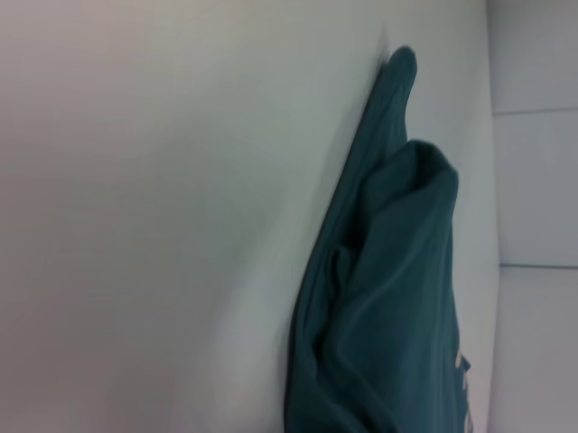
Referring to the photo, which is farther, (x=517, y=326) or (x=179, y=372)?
(x=517, y=326)

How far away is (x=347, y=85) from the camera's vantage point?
0.24 metres

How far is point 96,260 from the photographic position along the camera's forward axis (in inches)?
4.16

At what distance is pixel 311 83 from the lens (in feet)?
0.67

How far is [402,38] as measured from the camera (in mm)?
339

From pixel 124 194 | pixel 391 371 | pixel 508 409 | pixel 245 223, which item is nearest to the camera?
pixel 124 194

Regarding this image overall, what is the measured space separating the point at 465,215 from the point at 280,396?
0.51 m

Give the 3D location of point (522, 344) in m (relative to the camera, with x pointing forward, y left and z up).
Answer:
(1.034, -0.446, -0.231)

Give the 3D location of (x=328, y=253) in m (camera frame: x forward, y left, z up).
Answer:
(0.206, -0.017, -0.013)

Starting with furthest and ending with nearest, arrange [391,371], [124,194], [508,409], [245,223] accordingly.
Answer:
[508,409] → [391,371] → [245,223] → [124,194]

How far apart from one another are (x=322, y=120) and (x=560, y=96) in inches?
31.97

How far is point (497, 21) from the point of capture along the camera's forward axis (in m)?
0.84

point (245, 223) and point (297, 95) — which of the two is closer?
point (245, 223)

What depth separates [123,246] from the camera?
0.369ft

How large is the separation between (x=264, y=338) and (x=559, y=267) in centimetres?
110.8

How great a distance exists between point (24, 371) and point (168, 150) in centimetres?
5.6

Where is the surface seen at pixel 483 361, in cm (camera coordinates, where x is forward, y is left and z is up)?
(87.4, -31.6, -22.3)

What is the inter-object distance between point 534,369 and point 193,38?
102.4cm

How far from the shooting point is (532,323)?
1058 mm

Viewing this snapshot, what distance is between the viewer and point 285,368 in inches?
7.31

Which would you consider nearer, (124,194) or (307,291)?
(124,194)

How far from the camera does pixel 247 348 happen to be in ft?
0.53

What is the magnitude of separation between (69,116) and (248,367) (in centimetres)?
9.2
